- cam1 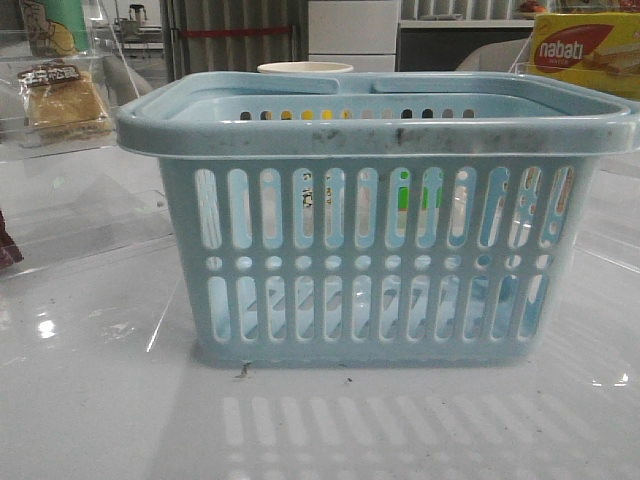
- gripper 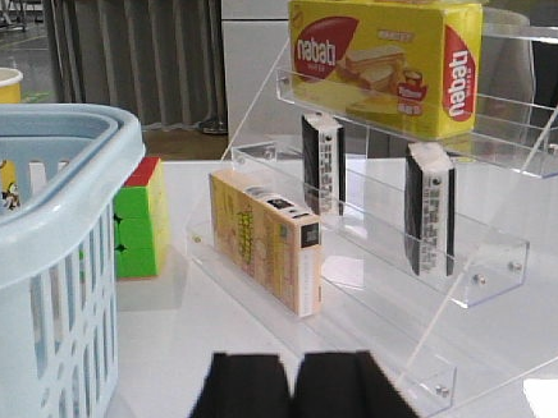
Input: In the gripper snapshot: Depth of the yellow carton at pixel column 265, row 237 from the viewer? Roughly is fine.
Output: 51 centimeters
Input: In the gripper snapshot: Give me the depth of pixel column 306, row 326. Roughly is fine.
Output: 50 centimeters
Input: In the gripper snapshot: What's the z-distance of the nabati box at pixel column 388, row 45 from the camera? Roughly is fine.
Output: 47 centimeters
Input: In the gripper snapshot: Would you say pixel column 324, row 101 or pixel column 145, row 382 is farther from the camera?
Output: Pixel column 324, row 101
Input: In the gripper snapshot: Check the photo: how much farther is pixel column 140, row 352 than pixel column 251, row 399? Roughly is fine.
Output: 37 centimeters
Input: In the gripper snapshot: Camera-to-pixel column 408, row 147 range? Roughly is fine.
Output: 42 centimeters
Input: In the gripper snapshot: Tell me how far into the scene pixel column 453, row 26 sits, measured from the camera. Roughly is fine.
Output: 43 centimeters
